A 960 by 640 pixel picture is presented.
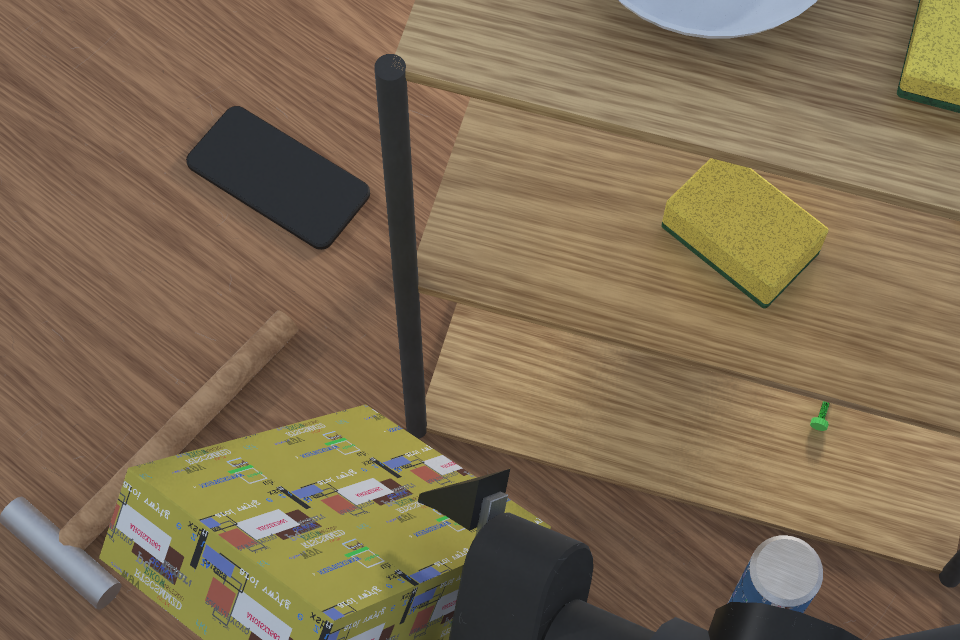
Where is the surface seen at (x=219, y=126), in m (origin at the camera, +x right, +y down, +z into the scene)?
(-0.233, -0.173, 1.525)

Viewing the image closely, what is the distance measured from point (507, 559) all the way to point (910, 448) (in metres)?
0.589

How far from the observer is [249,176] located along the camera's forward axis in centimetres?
150.4

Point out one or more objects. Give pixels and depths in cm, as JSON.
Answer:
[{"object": "can", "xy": [781, 574], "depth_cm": 122.5}, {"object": "box", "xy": [297, 534], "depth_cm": 94.1}]

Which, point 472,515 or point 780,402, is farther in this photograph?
point 780,402

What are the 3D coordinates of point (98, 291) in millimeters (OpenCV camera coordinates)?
(-328, -24, 1465)

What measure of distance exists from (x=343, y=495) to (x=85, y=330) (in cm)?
52.4

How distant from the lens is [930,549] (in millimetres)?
1363

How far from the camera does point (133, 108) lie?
60.71 inches

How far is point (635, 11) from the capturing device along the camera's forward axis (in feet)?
2.935

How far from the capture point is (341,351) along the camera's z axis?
56.81 inches

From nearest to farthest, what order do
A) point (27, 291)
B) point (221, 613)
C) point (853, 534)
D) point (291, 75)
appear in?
point (221, 613), point (853, 534), point (27, 291), point (291, 75)

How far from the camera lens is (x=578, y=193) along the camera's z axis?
1.194 meters

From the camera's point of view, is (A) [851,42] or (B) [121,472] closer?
(A) [851,42]

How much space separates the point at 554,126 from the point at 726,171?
0.133 m

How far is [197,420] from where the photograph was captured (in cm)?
139.2

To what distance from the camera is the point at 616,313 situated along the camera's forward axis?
1.155 metres

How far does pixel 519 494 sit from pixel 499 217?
0.297 metres
